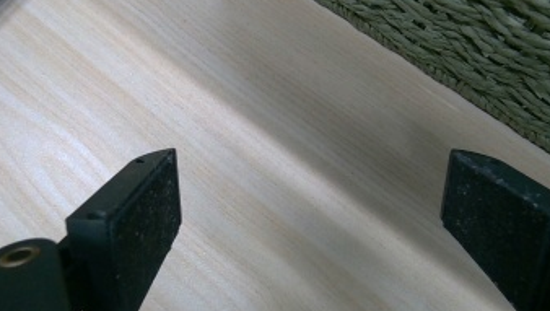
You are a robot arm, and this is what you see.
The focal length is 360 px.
more distant: the point at (399, 80) or the point at (153, 173)	The point at (399, 80)
depth to the point at (392, 277)	0.132 m
camera depth of the point at (228, 230)	0.139 m
the point at (228, 230) → the point at (23, 98) length	0.109 m
the point at (23, 98) distance to camera	0.156 m
the point at (392, 277) distance from the point at (337, 232)	0.026 m
